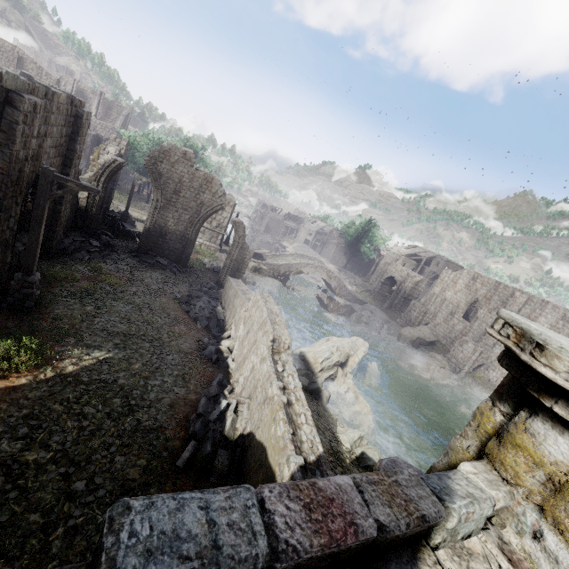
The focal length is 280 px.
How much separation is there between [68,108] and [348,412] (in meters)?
18.9

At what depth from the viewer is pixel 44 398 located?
6.89 metres

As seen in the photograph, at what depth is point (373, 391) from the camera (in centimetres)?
2225

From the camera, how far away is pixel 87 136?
32938 mm

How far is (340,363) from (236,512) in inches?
697

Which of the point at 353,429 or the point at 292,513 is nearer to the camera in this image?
the point at 292,513

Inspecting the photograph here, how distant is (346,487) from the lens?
4.71ft

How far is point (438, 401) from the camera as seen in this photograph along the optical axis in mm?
24594

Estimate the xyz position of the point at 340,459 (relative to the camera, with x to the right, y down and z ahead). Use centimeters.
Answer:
(195, 612, 996)

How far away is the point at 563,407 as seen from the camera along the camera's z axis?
1.82 meters

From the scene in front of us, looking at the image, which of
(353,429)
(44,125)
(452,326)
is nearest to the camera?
(44,125)

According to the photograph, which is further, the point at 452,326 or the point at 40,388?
the point at 452,326

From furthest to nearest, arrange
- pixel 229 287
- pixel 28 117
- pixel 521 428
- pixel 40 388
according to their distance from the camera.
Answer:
1. pixel 229 287
2. pixel 28 117
3. pixel 40 388
4. pixel 521 428

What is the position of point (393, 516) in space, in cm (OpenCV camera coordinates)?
(54, 115, 141)

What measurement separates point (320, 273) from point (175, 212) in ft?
77.0

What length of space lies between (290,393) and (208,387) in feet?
12.4

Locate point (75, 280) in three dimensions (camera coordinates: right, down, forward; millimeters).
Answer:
(-9349, -179, 12703)

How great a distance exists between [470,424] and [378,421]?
1720cm

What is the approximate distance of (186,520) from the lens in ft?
3.34

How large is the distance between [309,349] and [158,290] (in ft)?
32.6

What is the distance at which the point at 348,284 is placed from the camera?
170 ft

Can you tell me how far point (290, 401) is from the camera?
682cm

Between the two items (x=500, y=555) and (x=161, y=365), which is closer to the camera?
(x=500, y=555)
